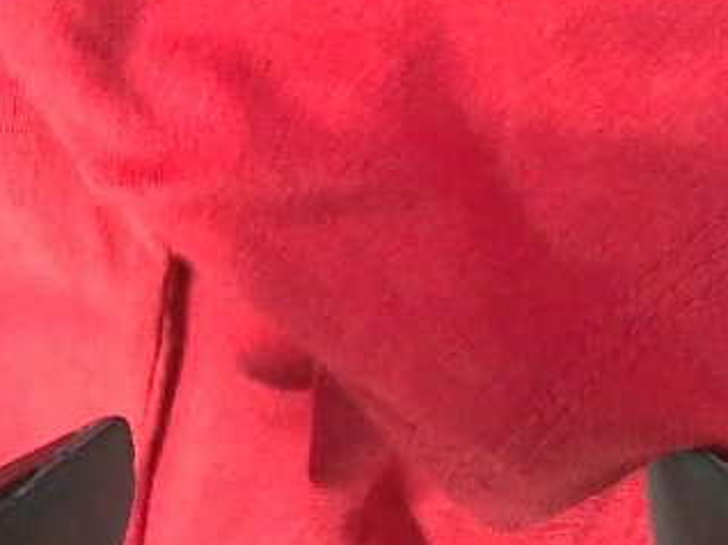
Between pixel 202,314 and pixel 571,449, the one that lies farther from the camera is pixel 202,314.
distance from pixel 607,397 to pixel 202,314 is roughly 8 cm
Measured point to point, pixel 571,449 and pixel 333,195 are 6 cm apart.
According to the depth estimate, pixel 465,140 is 14 cm from the camera.
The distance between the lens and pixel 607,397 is 14 cm.
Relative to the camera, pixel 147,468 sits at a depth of 19 cm.
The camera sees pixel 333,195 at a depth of 15 cm.
